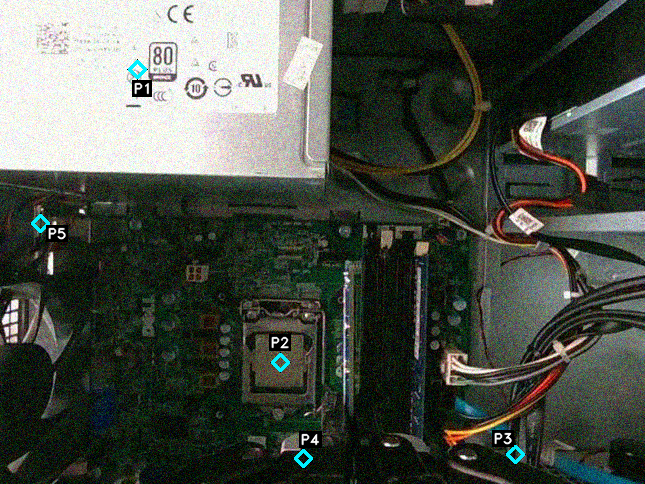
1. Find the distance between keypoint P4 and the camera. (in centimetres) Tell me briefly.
Keypoint P4 sits 9.6 centimetres from the camera.
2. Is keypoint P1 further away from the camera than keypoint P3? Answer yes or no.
no
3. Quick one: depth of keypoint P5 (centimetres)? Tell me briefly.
The camera sees keypoint P5 at a depth of 22.1 centimetres.
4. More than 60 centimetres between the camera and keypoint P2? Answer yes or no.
no
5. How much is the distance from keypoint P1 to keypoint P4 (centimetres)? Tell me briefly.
From keypoint P1 to keypoint P4 it is 11.8 centimetres.
